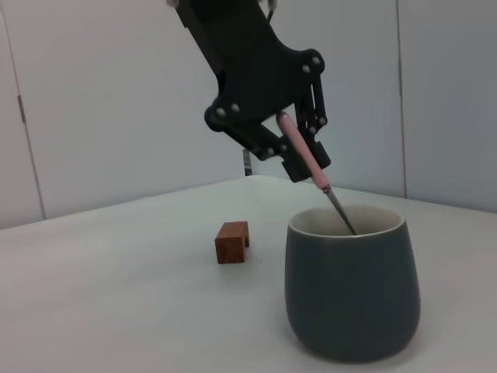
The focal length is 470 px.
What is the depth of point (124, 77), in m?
0.867
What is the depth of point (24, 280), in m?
0.533
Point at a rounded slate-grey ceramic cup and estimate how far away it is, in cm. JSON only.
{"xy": [352, 287], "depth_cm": 29.4}
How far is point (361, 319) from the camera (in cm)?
29.7
